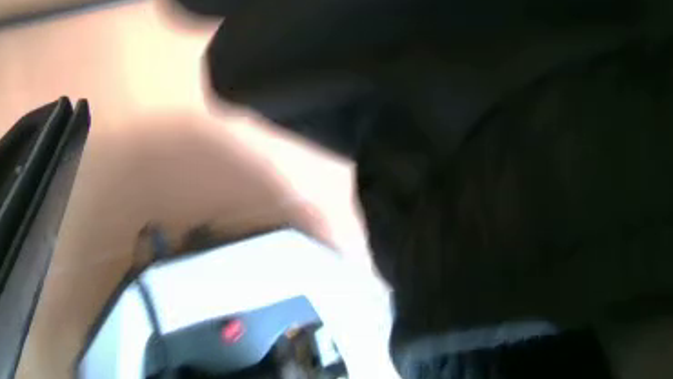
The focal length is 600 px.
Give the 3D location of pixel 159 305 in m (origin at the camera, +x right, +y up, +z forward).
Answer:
(-0.253, -0.163, 0.840)

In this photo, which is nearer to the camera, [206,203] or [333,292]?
[333,292]

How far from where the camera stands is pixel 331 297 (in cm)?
93.5

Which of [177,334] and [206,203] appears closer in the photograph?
[177,334]

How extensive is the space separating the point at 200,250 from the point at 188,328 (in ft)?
0.370

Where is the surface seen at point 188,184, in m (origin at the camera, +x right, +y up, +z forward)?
(-0.281, 0.010, 1.106)

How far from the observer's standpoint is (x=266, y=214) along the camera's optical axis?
3.798ft

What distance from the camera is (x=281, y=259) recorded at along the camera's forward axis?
2.969 feet

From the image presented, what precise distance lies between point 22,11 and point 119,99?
231mm

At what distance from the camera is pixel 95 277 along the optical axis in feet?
3.463

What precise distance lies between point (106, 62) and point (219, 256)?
448 millimetres

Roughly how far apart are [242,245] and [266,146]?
31.5 cm

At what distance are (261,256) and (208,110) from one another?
14.03 inches

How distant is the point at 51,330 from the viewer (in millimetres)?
1033

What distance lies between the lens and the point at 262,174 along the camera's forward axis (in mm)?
1153

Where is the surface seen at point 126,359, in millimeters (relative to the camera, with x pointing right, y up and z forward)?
(-295, -238, 826)

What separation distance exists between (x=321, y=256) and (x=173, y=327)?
0.242 metres

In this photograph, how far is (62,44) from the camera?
3.337 feet

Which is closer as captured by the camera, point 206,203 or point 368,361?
point 368,361

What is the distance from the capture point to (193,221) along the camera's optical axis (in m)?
1.112

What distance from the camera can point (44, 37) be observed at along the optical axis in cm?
100.6
